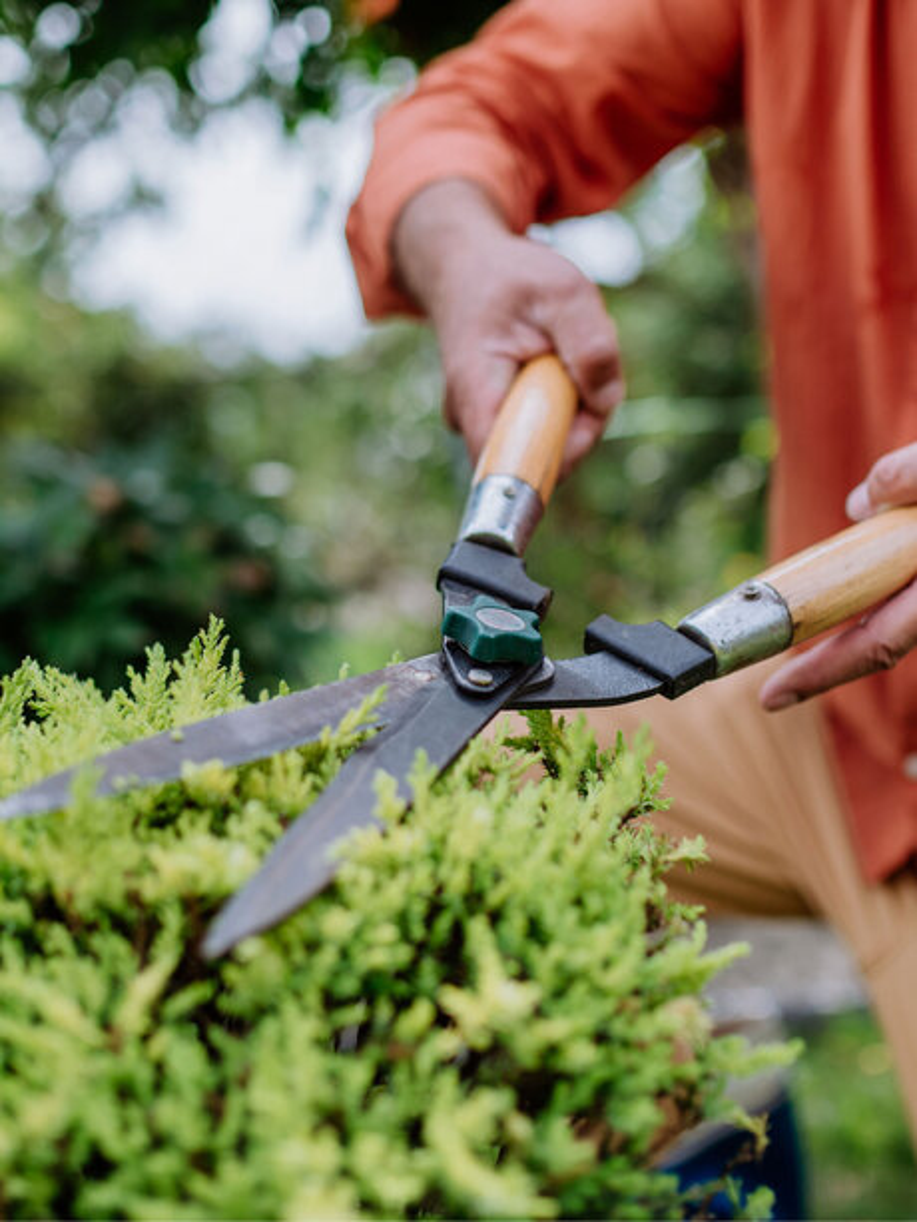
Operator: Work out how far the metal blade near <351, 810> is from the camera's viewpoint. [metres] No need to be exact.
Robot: 0.57 meters
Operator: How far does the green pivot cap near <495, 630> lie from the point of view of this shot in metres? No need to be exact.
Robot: 0.68 meters
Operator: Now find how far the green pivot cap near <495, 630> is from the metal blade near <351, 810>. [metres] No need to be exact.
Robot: 0.14 meters
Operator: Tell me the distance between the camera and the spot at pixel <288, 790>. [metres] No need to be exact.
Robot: 0.58 meters
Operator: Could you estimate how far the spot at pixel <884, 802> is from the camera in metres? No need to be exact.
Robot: 1.00 meters
